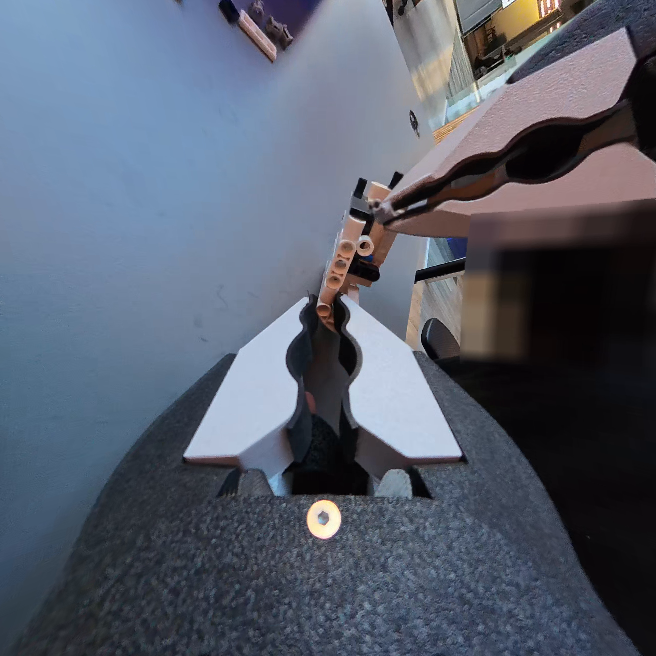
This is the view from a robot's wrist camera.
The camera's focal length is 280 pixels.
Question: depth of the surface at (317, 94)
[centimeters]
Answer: 20.2 centimeters.

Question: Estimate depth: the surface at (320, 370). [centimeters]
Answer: I'd estimate 16.3 centimeters.

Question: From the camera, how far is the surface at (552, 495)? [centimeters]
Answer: Close to 21.7 centimeters.

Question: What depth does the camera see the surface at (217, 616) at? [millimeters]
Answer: Estimated at 39 millimeters.

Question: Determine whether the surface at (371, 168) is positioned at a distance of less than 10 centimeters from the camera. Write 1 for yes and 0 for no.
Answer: 0

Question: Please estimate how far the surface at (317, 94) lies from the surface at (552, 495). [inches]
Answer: Around 14.0 inches, point to point.

